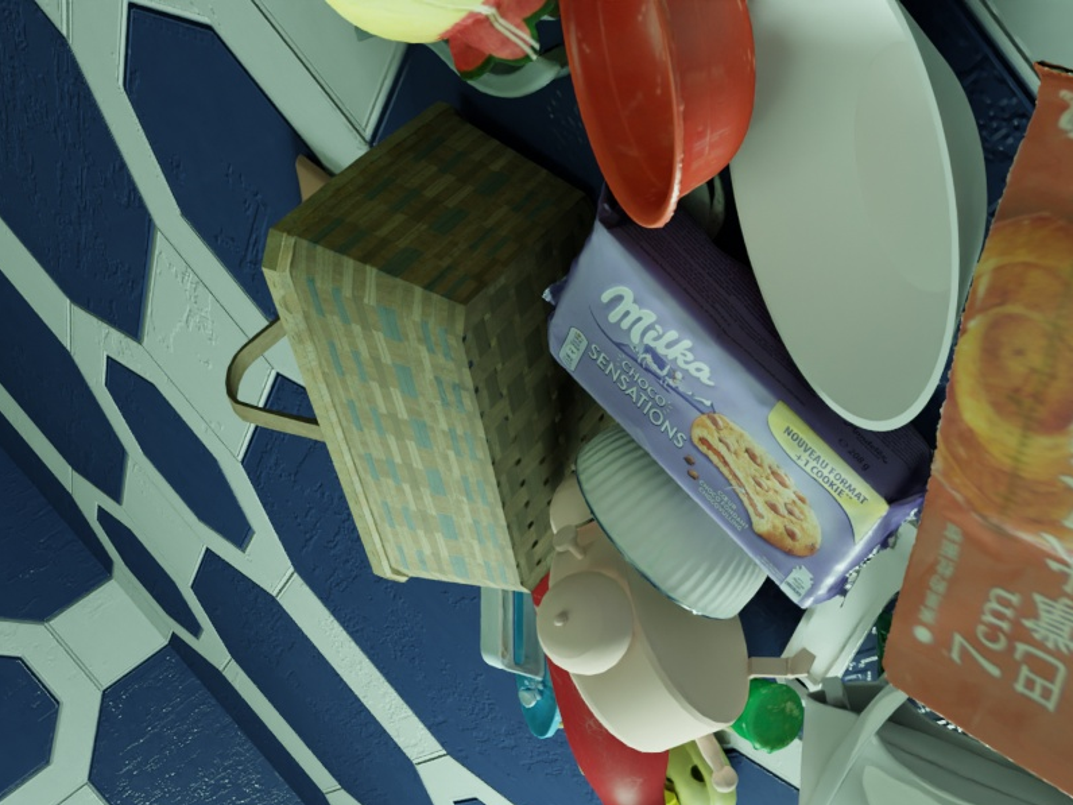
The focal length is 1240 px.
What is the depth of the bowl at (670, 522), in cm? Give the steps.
Endpoints: (580, 450), (741, 611)
Real size ≈ 11.7 cm
Size in the image = √((741 - 580)² + (611 - 450)²) = 228 px
Depth = focal length · real size / size in the image = 1240 · 11.7 / 228 = 63.6 cm
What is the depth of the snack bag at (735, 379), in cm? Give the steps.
Endpoints: (581, 250), (886, 544)
Real size ≈ 19.0 cm
Size in the image = √((886 - 581)² + (544 - 250)²) = 424 px
Depth = focal length · real size / size in the image = 1240 · 19.0 / 424 = 55.6 cm
